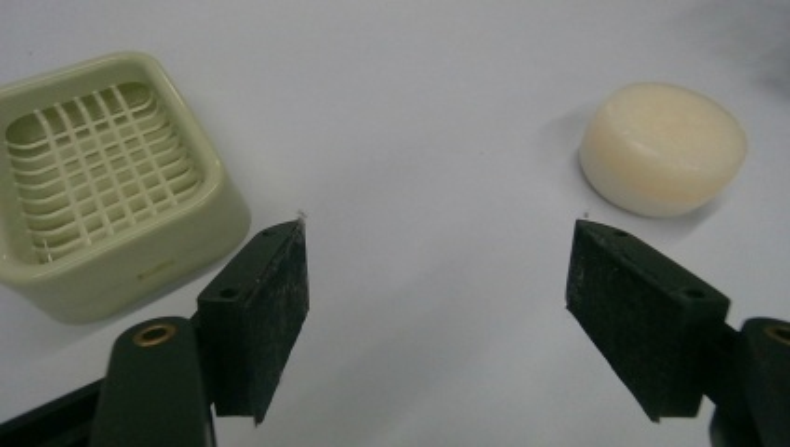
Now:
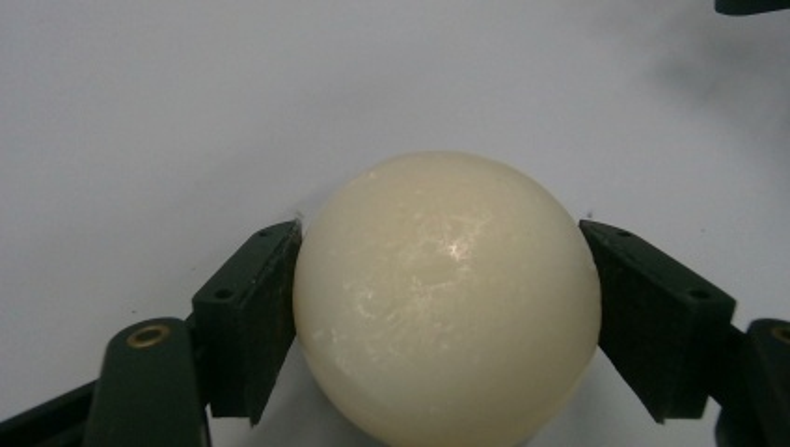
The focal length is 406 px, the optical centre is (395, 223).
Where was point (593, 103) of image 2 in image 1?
[716, 92]
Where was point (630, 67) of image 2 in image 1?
[739, 76]
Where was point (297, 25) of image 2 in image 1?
[530, 37]
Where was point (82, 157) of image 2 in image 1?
[431, 86]
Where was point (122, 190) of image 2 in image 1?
[456, 102]
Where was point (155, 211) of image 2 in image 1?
[477, 113]
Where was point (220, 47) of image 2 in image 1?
[489, 43]
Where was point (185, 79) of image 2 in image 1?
[474, 56]
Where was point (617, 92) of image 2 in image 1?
[731, 88]
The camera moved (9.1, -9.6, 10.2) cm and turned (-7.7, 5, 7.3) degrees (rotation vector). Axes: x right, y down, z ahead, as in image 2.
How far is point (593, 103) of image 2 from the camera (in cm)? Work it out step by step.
Match in image 1: (716, 92)
Lens distortion: small
With the camera's turn undone = (716, 92) rotated by (7.7, -5, -7.3) degrees = (657, 1)
Parallax in y = 1 − 103 = -102 px
Pixels from centre = 1 − 223 = -222 px
Depth = (focal length × move down − pixels from centre × move ahead) / parallax = (406 × (-9.6) − (-222) × 10.2) / (-102) = (-3897.6 − (-2264.4)) / (-102) = -1633.2 / (-102) = 16.0 cm
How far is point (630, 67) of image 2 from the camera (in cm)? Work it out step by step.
Match in image 1: (739, 76)
Lens distortion: small
With the camera's turn undone = (739, 76) rotated by (7.7, -5, -7.3) degrees = (678, -18)
Parallax in y = -18 − 67 = -85 px
Pixels from centre = -18 − 223 = -241 px
Depth = (focal length × move down − pixels from centre × move ahead) / parallax = (406 × (-9.6) − (-241) × 10.2) / (-85) = (-3897.6 − (-2458.2)) / (-85) = -1439.4 / (-85) = 16.9 cm
